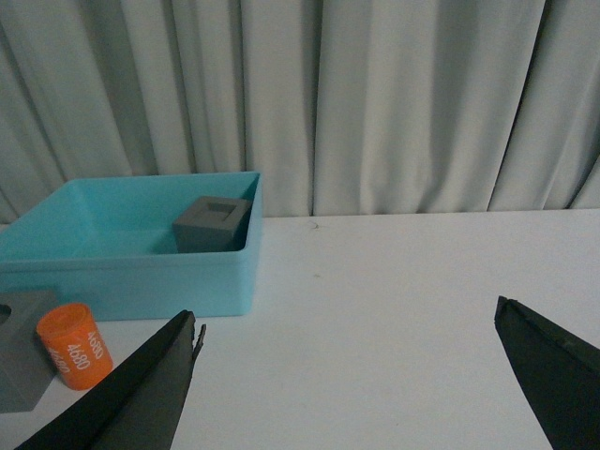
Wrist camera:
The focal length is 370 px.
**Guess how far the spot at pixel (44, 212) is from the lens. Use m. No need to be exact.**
0.54m

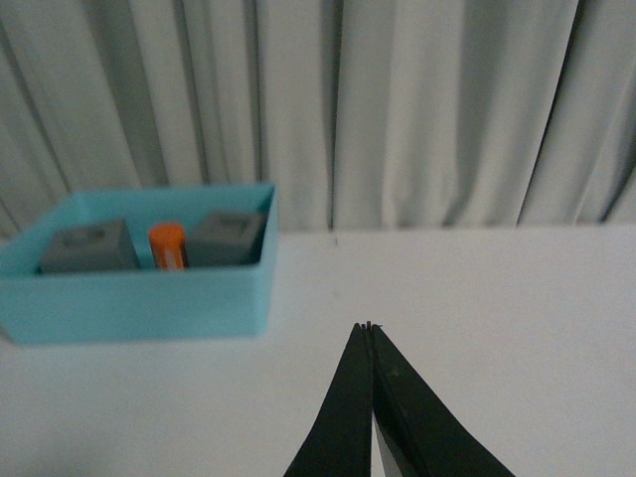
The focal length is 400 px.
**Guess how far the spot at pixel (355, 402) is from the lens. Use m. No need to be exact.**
0.07m

